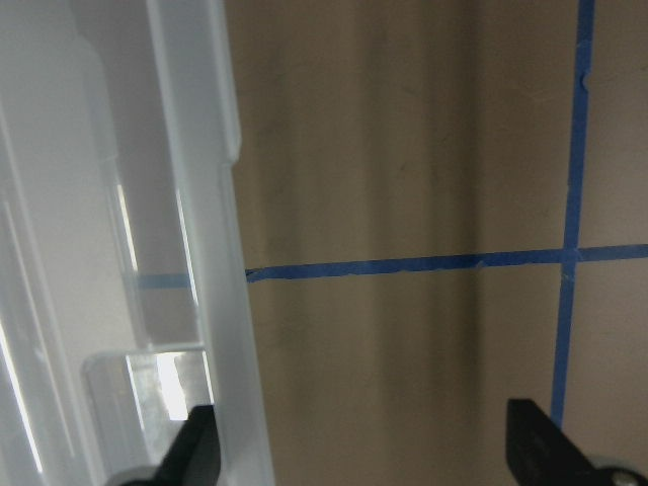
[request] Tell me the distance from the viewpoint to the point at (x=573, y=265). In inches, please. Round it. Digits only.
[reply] 13
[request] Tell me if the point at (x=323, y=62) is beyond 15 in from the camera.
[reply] no
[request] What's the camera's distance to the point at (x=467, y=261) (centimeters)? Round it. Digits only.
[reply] 32
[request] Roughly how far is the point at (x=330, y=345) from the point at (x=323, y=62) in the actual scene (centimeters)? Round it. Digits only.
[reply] 19
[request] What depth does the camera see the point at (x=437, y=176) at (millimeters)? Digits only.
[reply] 309
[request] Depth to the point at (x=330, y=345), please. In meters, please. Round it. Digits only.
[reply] 0.34
